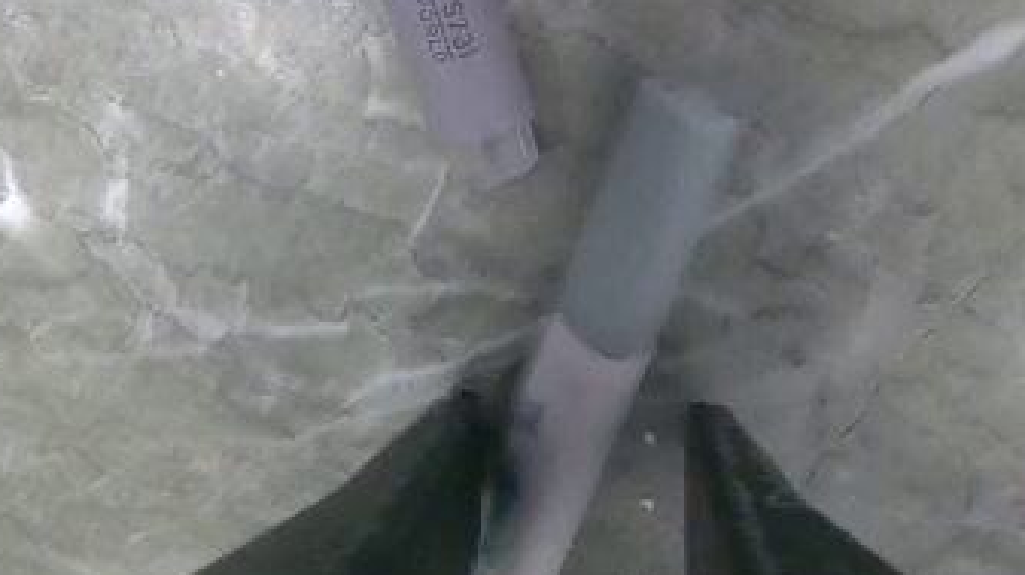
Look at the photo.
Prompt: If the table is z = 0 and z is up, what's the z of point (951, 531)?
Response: 0.0cm

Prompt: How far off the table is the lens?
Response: 12.7cm

